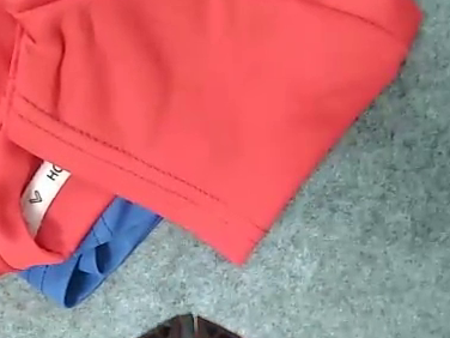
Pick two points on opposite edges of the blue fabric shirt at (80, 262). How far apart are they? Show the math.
True span ≈ 5.3 cm
Opposite edges: (43, 292), (148, 211)
Span in pixels = √((148 − 43)² + (292 − 211)²) = 133 px
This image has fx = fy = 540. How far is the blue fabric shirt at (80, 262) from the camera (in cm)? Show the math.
Distance = focal length × true span / span in pixels = 540 × 5.3 / 133 = 21.5 cm
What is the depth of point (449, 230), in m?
0.213
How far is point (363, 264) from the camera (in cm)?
21.6
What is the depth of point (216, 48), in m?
0.180
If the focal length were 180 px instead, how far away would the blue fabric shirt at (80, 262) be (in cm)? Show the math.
Distance = focal length × true span / span in pixels = 180 × 5.3 / 133 = 7.2 cm
